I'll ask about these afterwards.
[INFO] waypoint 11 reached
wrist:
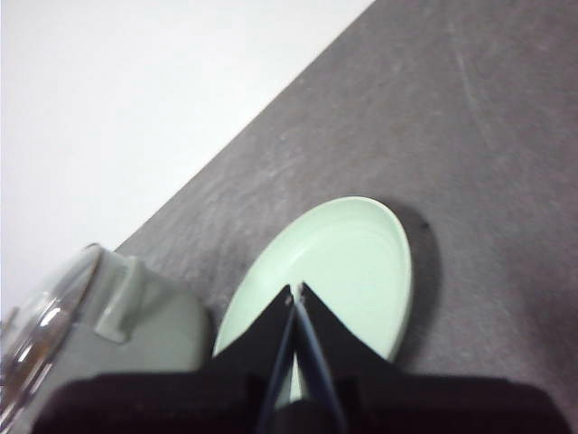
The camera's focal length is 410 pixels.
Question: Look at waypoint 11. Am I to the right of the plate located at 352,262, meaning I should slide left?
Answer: No.

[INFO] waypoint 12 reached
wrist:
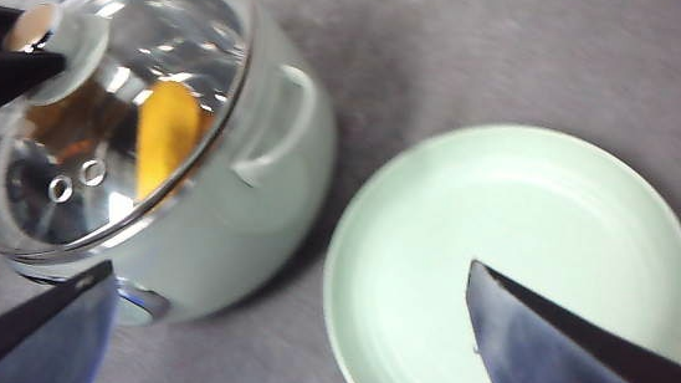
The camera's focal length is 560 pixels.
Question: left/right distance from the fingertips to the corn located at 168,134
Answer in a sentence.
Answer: Centering the tool tip on the corn located at 168,134 calls for a sideways translation of 9.1 cm to the left.

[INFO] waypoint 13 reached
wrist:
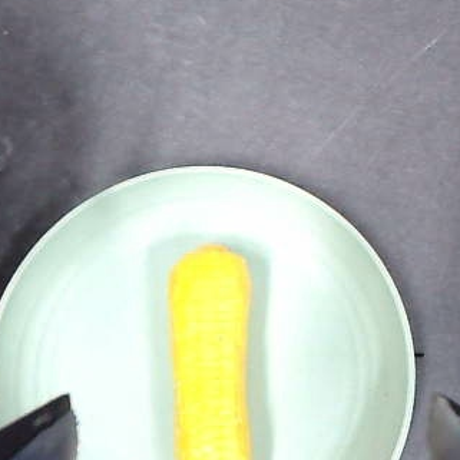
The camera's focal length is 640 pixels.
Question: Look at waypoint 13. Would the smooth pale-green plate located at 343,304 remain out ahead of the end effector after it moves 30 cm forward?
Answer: No.

